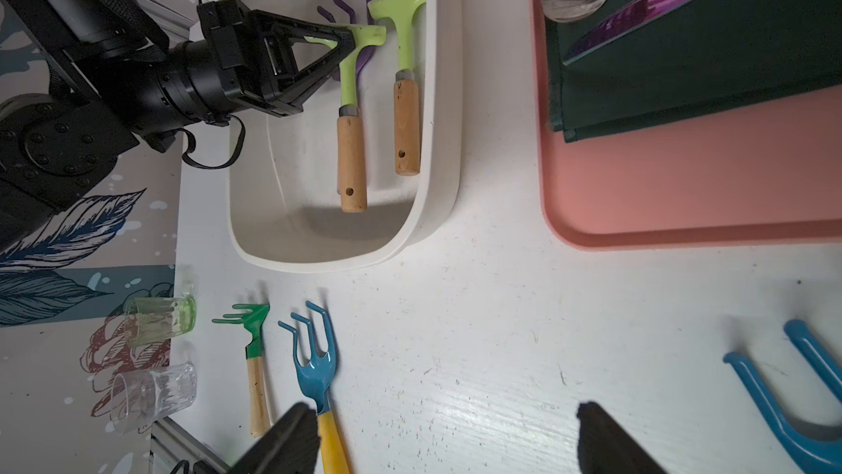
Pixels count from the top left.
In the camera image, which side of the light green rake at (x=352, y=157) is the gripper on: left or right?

right

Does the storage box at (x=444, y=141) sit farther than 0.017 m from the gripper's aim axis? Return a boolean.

True

